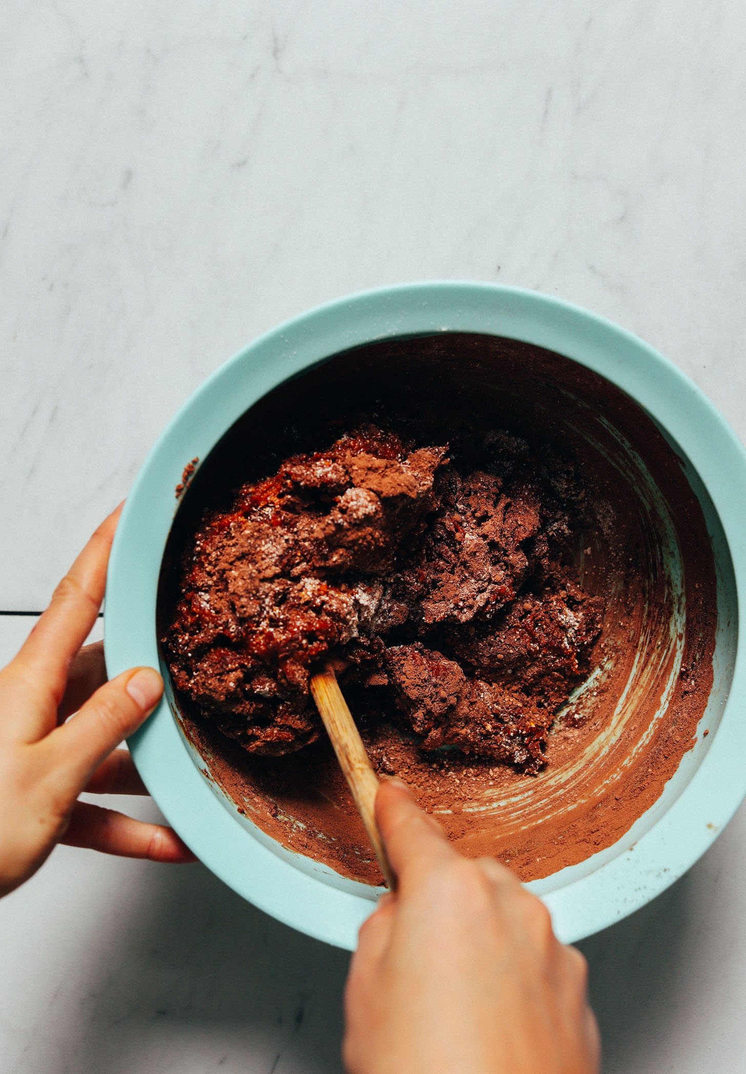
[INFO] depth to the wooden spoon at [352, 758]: 12.6 in
